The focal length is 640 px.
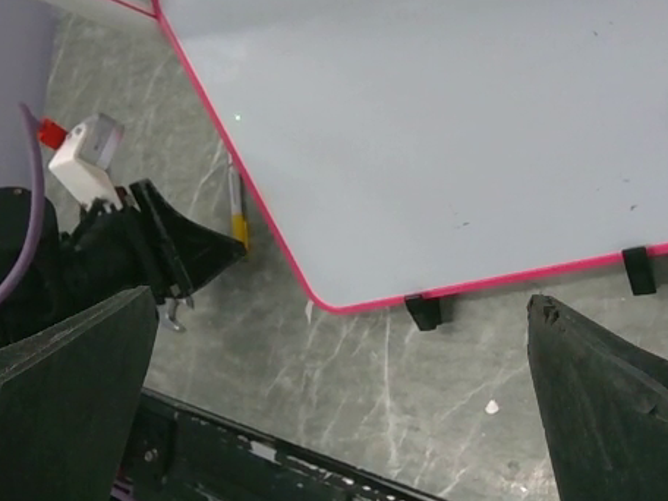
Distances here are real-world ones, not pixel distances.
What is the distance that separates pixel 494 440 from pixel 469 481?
0.117ft

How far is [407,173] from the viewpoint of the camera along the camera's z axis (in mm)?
406

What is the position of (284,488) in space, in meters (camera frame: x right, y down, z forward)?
(-0.041, 0.200, 0.547)

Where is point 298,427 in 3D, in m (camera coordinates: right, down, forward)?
(-0.030, 0.148, 0.545)

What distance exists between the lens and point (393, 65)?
37.3cm

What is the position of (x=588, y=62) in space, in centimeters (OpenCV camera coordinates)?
(13.3, -9.8, 32.1)

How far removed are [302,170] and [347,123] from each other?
0.179 feet

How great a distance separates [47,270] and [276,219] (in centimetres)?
15.9

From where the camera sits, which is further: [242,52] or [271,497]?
[271,497]

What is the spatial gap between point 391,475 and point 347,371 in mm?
85

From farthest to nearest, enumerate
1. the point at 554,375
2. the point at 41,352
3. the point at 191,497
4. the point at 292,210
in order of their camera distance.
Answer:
the point at 191,497 → the point at 292,210 → the point at 554,375 → the point at 41,352

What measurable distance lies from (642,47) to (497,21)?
0.075 m

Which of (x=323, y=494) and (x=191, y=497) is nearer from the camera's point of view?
(x=323, y=494)

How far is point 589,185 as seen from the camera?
35.3cm

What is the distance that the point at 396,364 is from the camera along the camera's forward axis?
1.605 ft

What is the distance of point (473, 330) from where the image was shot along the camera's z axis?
17.77 inches

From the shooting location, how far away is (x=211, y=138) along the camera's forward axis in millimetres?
641

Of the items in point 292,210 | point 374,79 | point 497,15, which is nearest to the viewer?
point 497,15

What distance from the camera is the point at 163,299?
500 mm

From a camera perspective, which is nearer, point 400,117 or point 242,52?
point 400,117

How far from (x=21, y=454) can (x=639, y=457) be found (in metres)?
0.087

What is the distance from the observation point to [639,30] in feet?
0.991

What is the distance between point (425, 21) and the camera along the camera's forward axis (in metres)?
0.350
